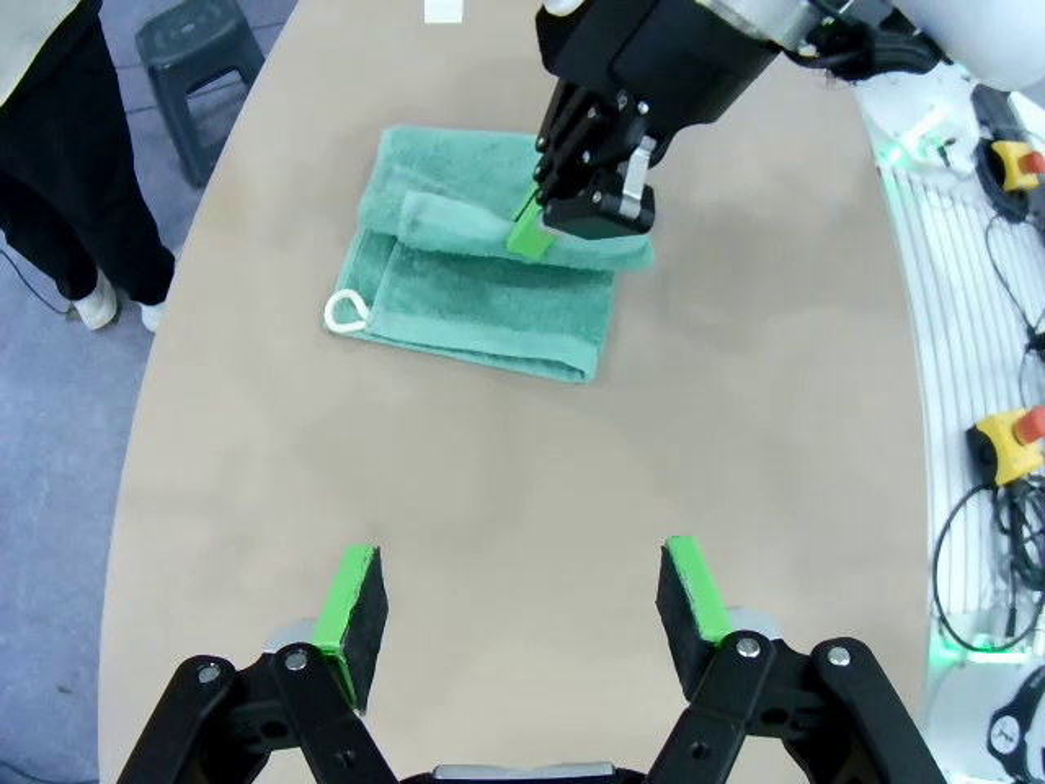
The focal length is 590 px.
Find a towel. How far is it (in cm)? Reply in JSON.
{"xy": [474, 296], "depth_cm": 38.8}
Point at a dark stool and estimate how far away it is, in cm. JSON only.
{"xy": [196, 41], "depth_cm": 103.3}
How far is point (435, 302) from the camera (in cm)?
38.6
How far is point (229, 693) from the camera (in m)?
0.083
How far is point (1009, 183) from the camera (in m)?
0.668
